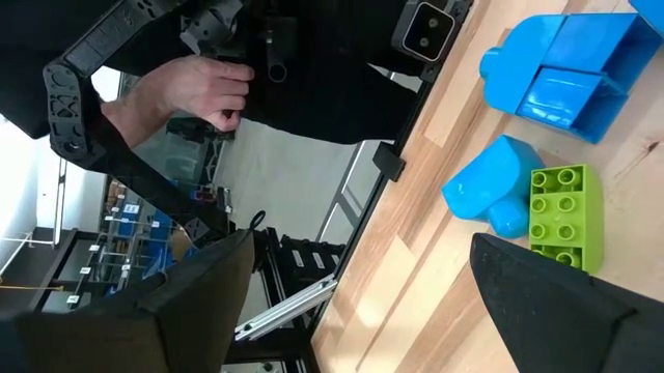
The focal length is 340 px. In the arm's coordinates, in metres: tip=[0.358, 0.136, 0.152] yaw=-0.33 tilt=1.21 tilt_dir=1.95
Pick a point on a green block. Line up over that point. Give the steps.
Green block: pixel (561, 216)
Where the gripper would land: (613, 285)
Gap right in the image ≈ -0.006 m
Gap up in the image ≈ 0.038 m
Image right, in the arm's axes = (cos(yaw), sin(yaw)) = (cos(-0.33), sin(-0.33)) = (0.946, -0.324)
Image up, in the arm's axes = (-sin(yaw), cos(yaw)) = (0.324, 0.946)
Move = gap right × image right + gap up × image up = -0.006 × (0.946, -0.324) + 0.038 × (0.324, 0.946) = (0.007, 0.038) m
Goal = tip + move = (0.358, 0.136) + (0.007, 0.038) = (0.365, 0.174) m
Distance to move = √(0.007² + 0.038²) = 0.039 m
Lined up before moving (within 0.02 m)? 0.039 ≥ 0.02, so no
